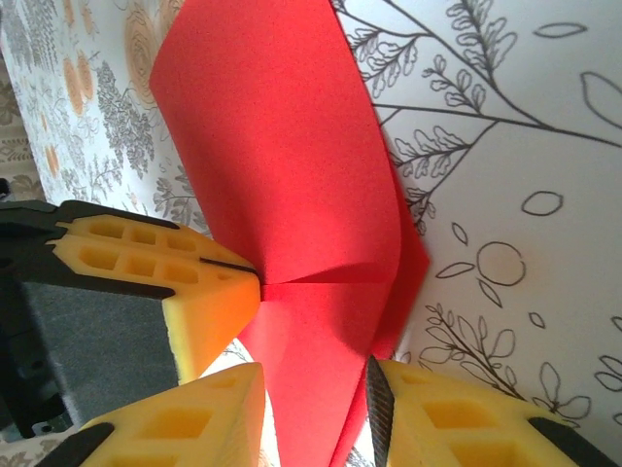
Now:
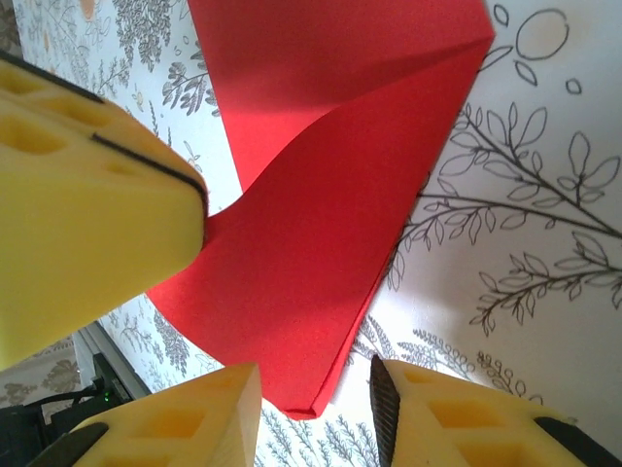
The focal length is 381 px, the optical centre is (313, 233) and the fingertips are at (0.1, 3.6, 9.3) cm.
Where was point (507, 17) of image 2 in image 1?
[466, 237]
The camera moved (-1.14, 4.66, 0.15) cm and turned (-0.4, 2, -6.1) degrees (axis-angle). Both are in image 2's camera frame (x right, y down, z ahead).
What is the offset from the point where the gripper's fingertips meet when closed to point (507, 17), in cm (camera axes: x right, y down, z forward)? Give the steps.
Match in image 1: (466, 237)
Lens distortion: small
Corrected for the turn = (466, 237) rotated by (0.4, -2, 6.1) degrees = (450, 250)
Parallax in y = 250 - 17 = 233 px
Pixels from centre = 250 - 233 = 17 px
Depth = (focal length * move down - pixels from centre * move ahead) / parallax = (381 * 4.66 - 17 * 0.15) / 233 = (1775.46 - 2.55) / 233 = 1772.91 / 233 = 7.6 cm
Right of the camera = (x - centre x) * depth / focal length = (507 - 313) * 7.6 / 381 = 3.9 cm
Down from the camera = (y - centre y) * depth / focal length = (17 - 233) * 7.6 / 381 = -4.3 cm
Offset = (right, down, depth) - fingertips = (3.9, -4.3, 7.6) - (0.1, 3.6, 9.3) = (3.8, -7.9, -1.7) cm
Between the fingers? no
